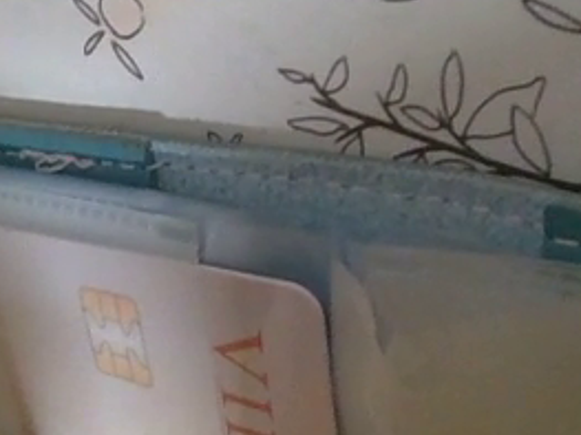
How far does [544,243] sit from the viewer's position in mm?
70

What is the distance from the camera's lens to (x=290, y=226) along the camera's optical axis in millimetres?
81

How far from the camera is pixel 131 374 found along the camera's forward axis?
97 mm

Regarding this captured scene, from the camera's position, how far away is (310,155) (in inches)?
3.24

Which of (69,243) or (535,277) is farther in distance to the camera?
(69,243)

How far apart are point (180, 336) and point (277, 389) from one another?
0.01 metres

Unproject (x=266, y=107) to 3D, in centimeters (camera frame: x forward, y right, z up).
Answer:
(8.5, -0.2, 1.1)

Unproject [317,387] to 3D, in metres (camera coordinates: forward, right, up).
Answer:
(0.083, 0.003, -0.016)

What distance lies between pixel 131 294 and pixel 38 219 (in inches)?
0.57

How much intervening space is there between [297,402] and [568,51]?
0.04 m

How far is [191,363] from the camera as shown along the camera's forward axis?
0.299 feet

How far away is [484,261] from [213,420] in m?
0.04

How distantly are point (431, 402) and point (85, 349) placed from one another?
42mm

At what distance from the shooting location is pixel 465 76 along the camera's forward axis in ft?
0.24

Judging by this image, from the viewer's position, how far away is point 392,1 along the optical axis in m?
0.07

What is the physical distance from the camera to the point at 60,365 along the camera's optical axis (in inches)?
4.09

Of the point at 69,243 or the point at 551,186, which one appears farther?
the point at 69,243

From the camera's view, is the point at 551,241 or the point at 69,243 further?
the point at 69,243

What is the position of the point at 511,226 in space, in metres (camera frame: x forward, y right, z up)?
(0.071, 0.018, -0.001)

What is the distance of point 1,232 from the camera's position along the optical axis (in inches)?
3.99
